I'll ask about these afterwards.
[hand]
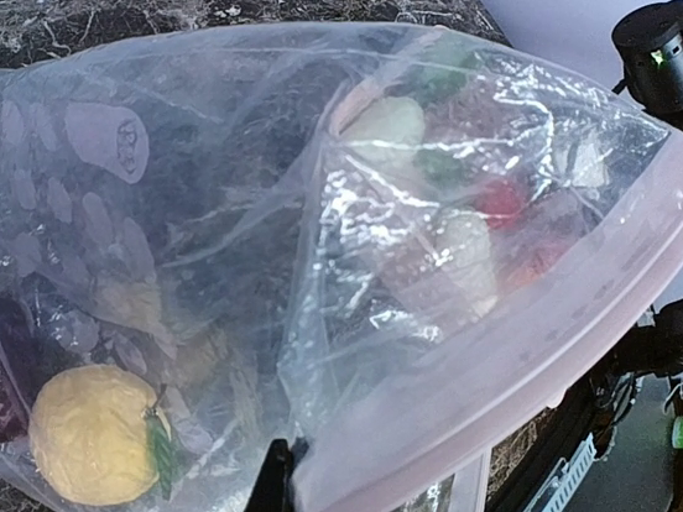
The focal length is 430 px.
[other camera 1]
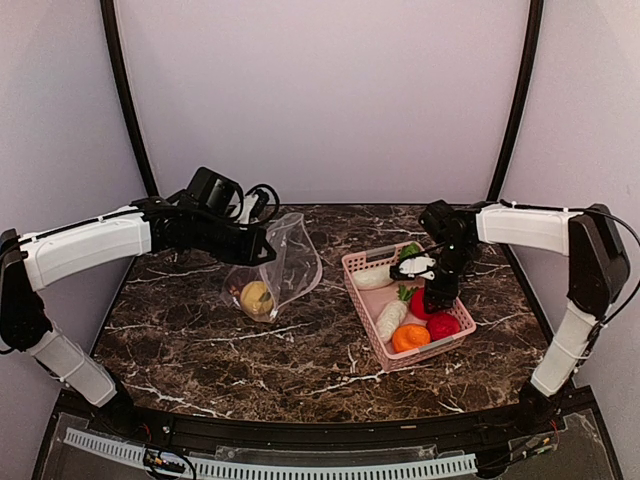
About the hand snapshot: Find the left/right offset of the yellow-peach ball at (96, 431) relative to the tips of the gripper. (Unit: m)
left: 0.098 m
